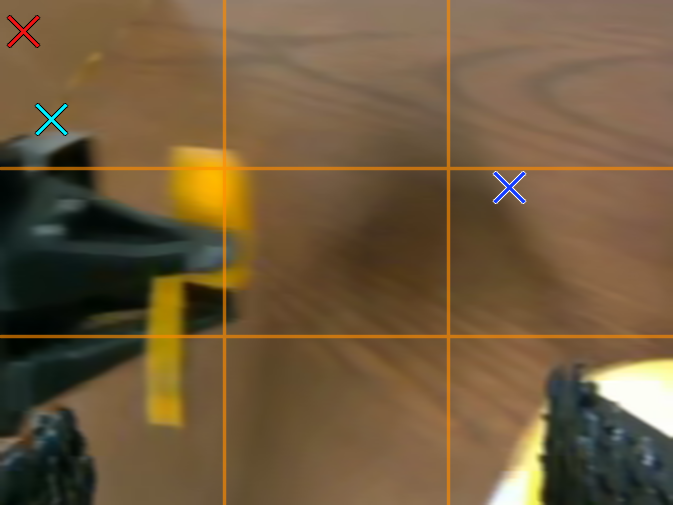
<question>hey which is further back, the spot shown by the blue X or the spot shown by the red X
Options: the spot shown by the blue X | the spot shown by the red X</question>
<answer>the spot shown by the red X</answer>
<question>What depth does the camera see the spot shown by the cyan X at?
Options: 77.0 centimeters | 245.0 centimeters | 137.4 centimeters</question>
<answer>77.0 centimeters</answer>
